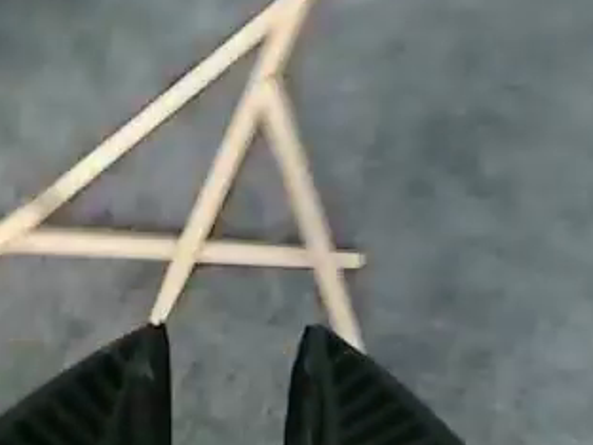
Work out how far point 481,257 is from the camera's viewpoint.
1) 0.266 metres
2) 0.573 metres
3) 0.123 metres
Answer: 1
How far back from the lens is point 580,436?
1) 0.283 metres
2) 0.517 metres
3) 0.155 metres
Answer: 1
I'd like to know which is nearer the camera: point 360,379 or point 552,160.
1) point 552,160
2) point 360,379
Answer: 2
